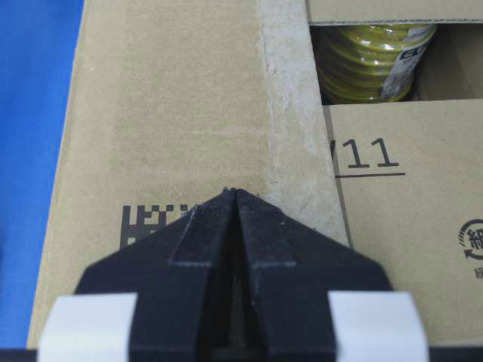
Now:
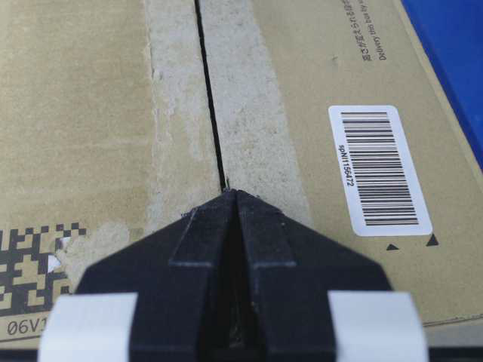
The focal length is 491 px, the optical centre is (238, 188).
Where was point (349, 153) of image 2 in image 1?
moved
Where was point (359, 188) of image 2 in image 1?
moved
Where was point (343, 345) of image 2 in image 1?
on the gripper
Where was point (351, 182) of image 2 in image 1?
moved
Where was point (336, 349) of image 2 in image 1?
on the gripper
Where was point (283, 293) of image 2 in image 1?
on the gripper
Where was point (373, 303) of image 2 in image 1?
on the gripper
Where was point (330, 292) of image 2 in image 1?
on the gripper
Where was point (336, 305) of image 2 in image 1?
on the gripper
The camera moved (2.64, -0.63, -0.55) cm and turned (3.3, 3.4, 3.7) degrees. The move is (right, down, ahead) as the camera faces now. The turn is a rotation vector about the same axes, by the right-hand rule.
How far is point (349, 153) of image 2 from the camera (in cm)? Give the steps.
Same point in image 1: it moved, so can't triangulate
Depth by eye: about 18.6 cm
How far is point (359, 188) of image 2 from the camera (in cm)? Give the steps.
Same point in image 1: it moved, so can't triangulate
Depth by eye: about 17.9 cm
